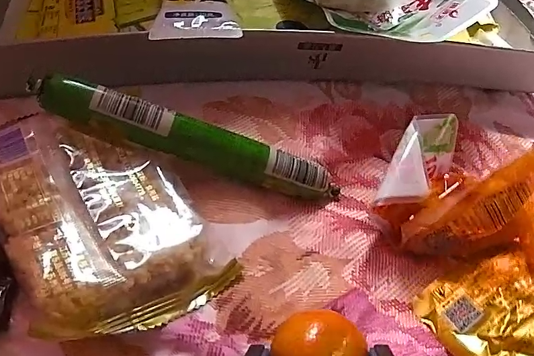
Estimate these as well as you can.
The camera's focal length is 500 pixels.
Between saying the orange snack bag at (476, 209) is on the photo's right and saying it is on the photo's left, which is accurate, the first or the second?
=> The first.
To give the green sausage stick at (187, 134) more sideways clearance from the gold foil packet at (529, 329), which way should the green sausage stick at (187, 134) be slid in the image, right or left?
=> Left.
A speaker who always confuses left and right asks for 'the left one' of the gold foil packet at (529, 329) and the green sausage stick at (187, 134) in this picture. Which do they actually want, the green sausage stick at (187, 134) or the gold foil packet at (529, 329)?
=> The gold foil packet.
Would taping a card over the right half of the image leave the orange snack bag at (476, 209) mostly uncovered?
=> No.
